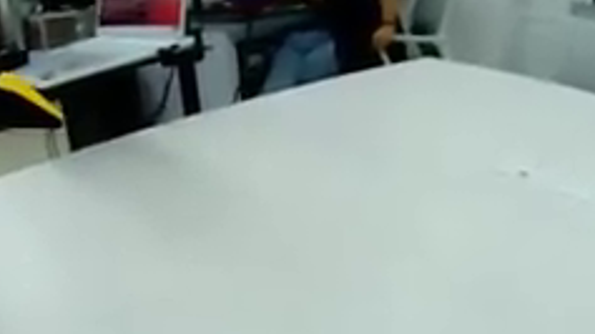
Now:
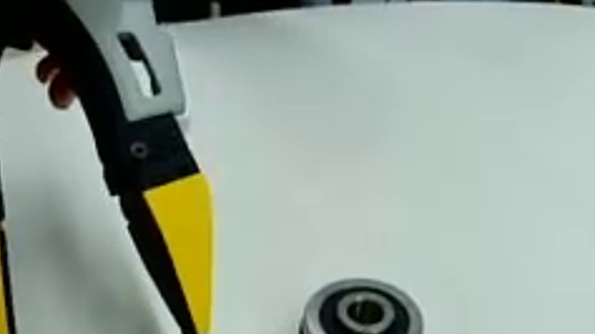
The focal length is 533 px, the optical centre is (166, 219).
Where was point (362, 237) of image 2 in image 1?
[268, 316]
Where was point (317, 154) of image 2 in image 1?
[218, 261]
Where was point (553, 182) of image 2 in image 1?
[394, 242]
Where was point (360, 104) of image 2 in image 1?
[237, 211]
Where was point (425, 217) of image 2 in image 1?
[306, 292]
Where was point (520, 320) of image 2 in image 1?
out of view
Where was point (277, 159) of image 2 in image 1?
[190, 271]
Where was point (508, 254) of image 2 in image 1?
[369, 304]
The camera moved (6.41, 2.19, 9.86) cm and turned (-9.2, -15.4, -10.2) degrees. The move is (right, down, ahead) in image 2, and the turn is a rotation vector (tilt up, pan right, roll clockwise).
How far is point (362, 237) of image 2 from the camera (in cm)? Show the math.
Match in image 1: (268, 316)
Lens distortion: too large to triangulate
Depth ≈ 23.5 cm
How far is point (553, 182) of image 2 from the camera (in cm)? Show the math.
Match in image 1: (394, 242)
Lens distortion: too large to triangulate
Depth ≈ 25.7 cm
